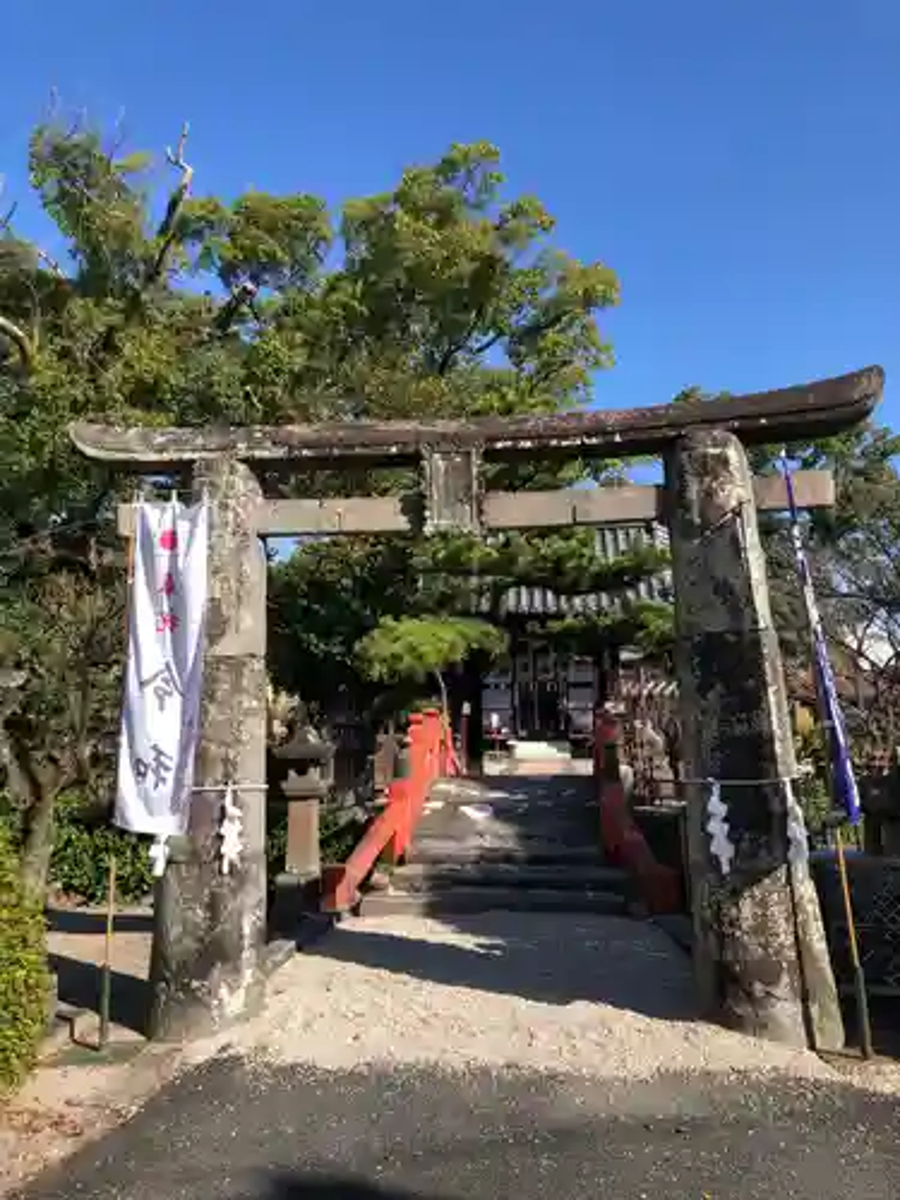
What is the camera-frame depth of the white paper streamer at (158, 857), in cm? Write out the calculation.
Edge pixels: (163, 835), (154, 878)
True size across the line of sight ≈ 31.0 cm
Size in pixels = √((163 − 154)² + (878 − 835)²) = 44 px
Focal length ≈ 900 px
Depth = focal length × true size / size in pixels = 900 × 31.0 / 44 = 634.1 cm
